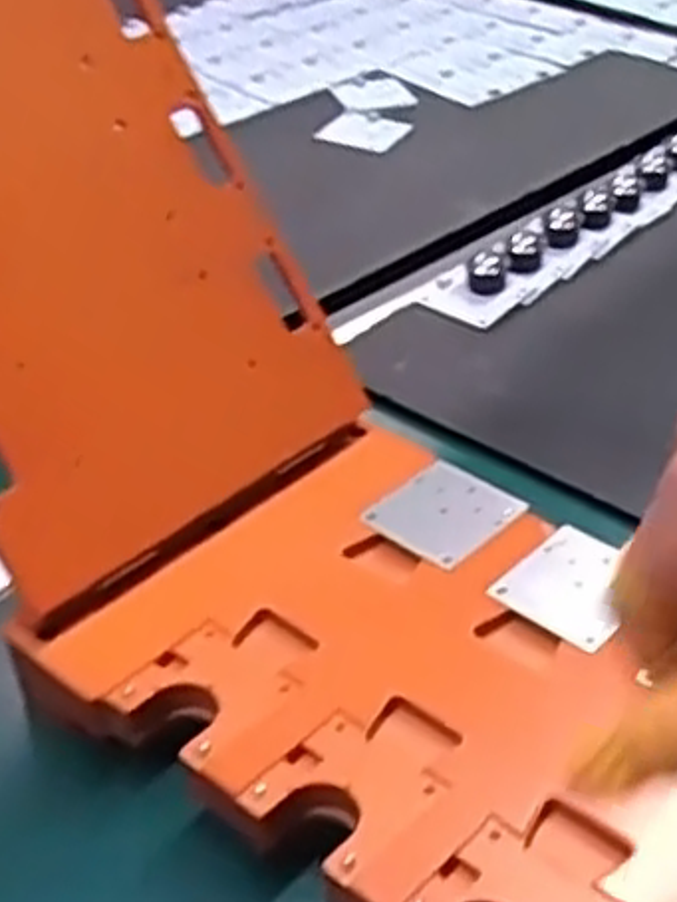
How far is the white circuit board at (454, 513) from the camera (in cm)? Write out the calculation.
Edge pixels: (362, 518), (526, 503)
Actual size ≈ 6.1 cm
Apparent size = √((526 - 362)² + (518 - 503)²) = 165 px
Focal length ≈ 1240 px
Distance = focal length · actual size / apparent size = 1240 · 6.1 / 165 = 45.8 cm
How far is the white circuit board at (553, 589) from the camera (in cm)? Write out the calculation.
Edge pixels: (508, 570), (615, 631)
Actual size ≈ 4.2 cm
Apparent size = √((615 - 508)² + (631 - 570)²) = 123 px
Distance = focal length · actual size / apparent size = 1240 · 4.2 / 123 = 42.3 cm
